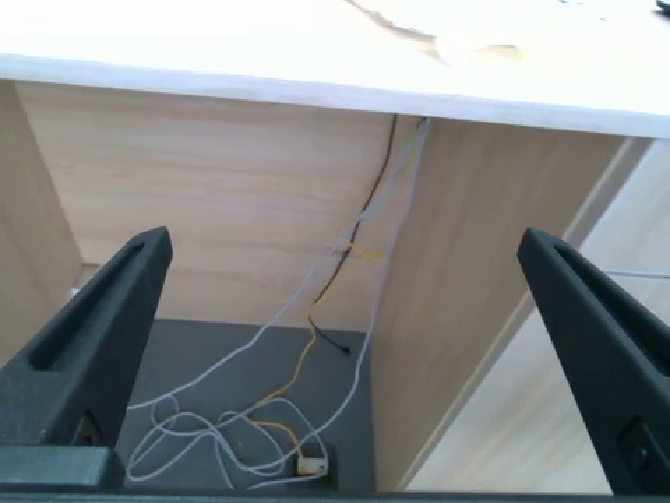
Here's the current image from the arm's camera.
Am I right that point (635, 193) is closer to the camera than point (579, 376), or not?
A) No
B) Yes
Answer: A
How far does point (314, 340) lie from the point of view of this shot?
A) 95.4 inches
B) 46.7 inches
Answer: B
Is point (186, 368) nearer to the point the photo was taken from than point (401, 418)?
A) Yes
B) No
Answer: B
What's the spatial distance between point (401, 418) and point (186, 368)?
A) 21.7 inches
B) 11.1 inches
Answer: A
For this image, determine the depth of point (182, 379).
A) 42.7 inches
B) 93.8 inches
Answer: A
Compute the depth of point (251, 383) in camera coordinates.
A) 160.3 inches
B) 83.2 inches
C) 43.2 inches
Answer: C
